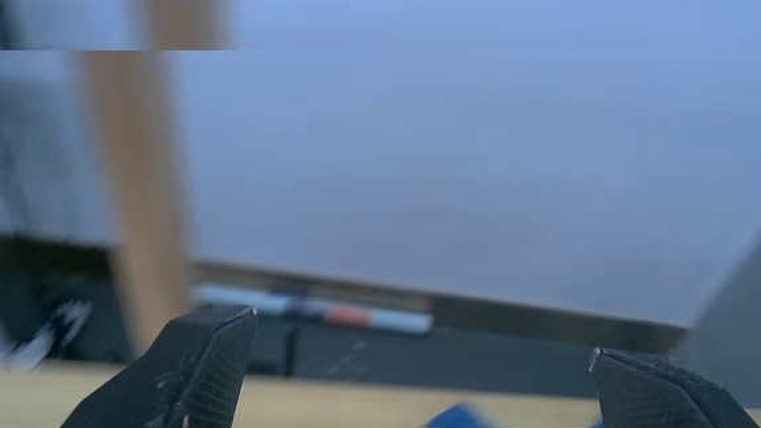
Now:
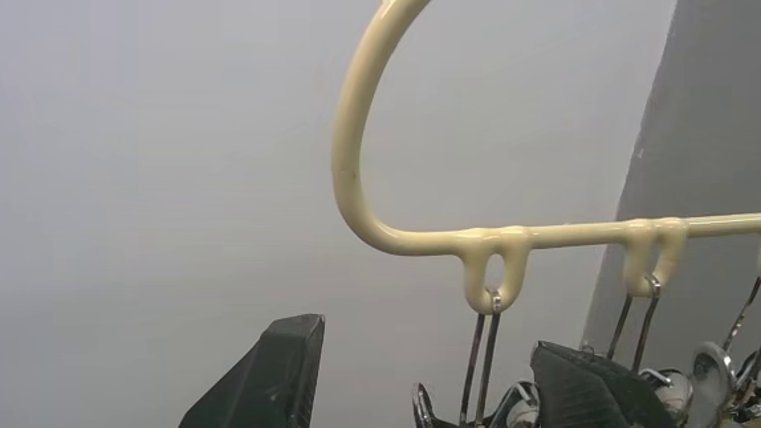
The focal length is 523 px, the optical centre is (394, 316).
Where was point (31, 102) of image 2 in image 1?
out of view
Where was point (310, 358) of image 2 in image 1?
on the gripper
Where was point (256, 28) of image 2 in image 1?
out of view
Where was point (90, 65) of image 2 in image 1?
out of view
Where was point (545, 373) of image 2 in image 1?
on the gripper
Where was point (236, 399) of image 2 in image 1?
on the gripper
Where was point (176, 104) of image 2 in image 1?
out of view
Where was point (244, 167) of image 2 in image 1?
out of view
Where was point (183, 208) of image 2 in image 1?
out of view
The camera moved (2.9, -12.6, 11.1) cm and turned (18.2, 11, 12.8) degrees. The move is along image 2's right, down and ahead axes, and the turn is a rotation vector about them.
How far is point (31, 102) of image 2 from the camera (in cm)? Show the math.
In image 1: out of view, so can't triangulate
Depth ≈ 49.7 cm
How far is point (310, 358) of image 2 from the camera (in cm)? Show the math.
In image 1: it moves with the camera, so can't triangulate
Depth ≈ 8.3 cm
